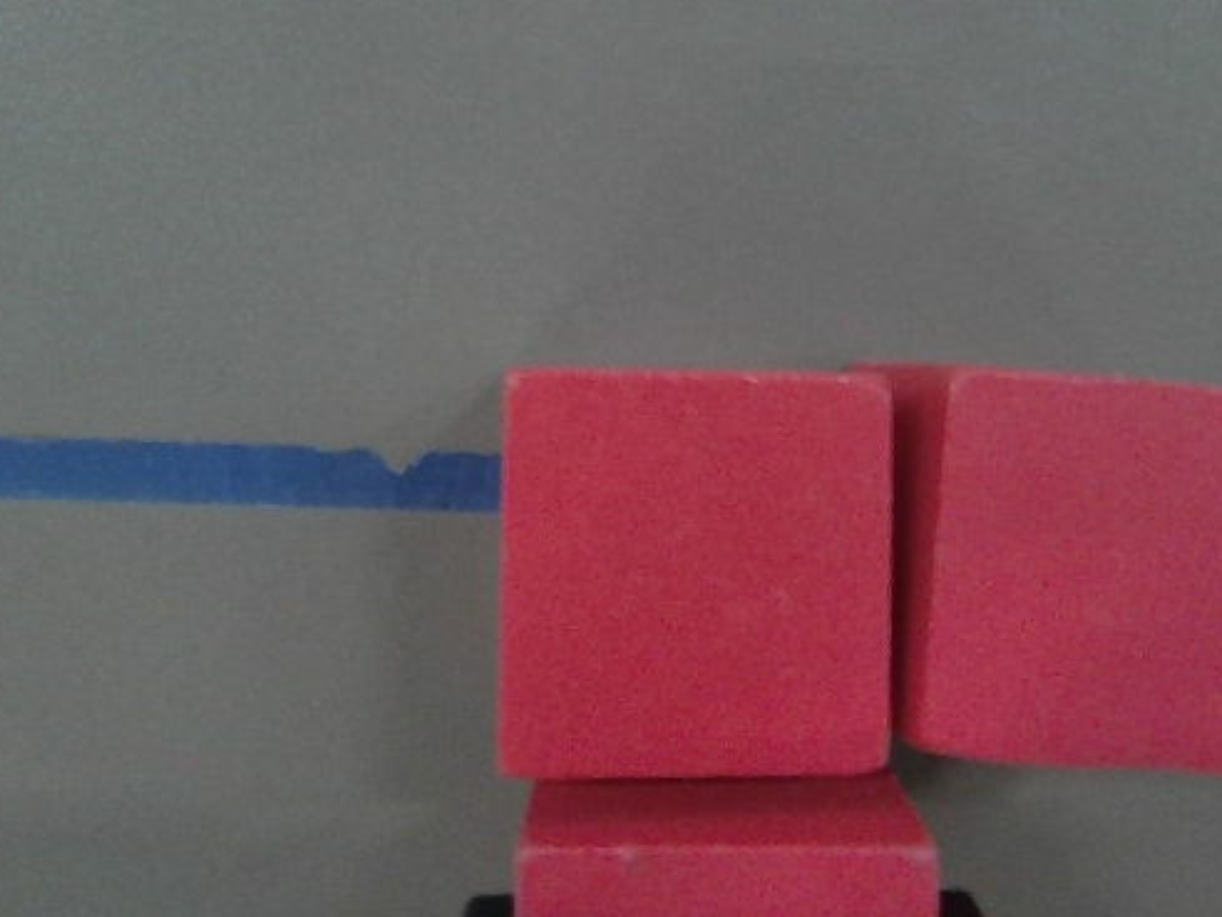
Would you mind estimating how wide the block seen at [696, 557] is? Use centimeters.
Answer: 5.0 cm
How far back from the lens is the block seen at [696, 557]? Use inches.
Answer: 5.9 in
